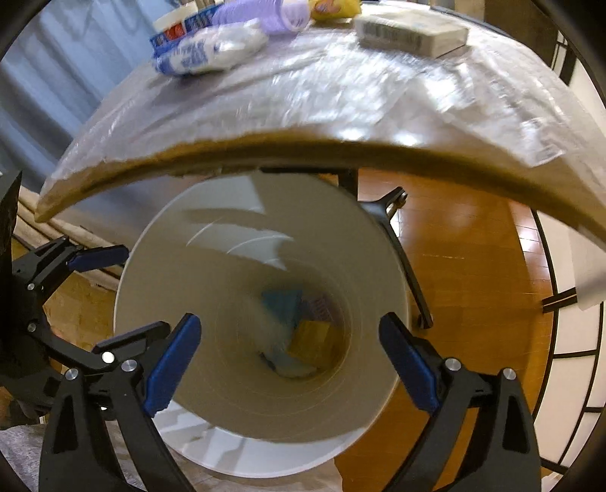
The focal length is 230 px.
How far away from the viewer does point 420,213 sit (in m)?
0.93

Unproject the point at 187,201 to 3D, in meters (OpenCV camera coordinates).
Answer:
(-0.107, -0.056, 0.216)

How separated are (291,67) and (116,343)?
15.8 cm

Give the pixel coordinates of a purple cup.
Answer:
(264, 16)

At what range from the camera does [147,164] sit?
0.287 ft

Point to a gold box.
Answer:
[312, 336]

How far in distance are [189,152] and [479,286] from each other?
3.577 ft

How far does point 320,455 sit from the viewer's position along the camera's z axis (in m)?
0.11

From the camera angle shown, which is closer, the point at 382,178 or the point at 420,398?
the point at 420,398

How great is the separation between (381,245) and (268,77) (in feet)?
0.41

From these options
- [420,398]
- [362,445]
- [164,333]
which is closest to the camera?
[420,398]

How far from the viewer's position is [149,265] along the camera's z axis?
0.22 meters

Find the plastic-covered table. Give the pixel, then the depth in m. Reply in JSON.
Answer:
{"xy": [341, 98], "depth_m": 0.067}

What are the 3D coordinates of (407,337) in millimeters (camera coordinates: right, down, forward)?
(48, 34, 84)

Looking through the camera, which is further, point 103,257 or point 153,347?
point 103,257

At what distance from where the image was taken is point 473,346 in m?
0.68

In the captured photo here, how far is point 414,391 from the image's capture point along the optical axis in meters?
0.07

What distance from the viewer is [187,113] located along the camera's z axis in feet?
0.30

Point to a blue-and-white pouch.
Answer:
(208, 51)

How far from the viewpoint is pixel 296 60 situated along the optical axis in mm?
86

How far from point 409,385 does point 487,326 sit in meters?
1.02

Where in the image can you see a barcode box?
[410,32]
